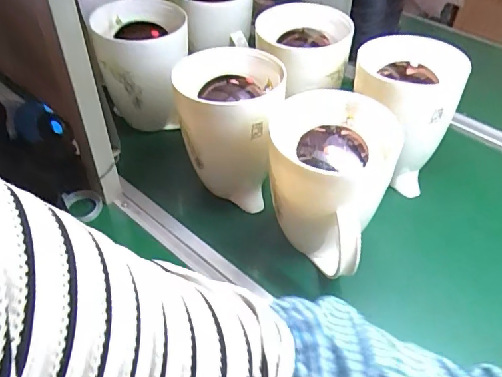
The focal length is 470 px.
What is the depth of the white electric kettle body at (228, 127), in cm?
67.0
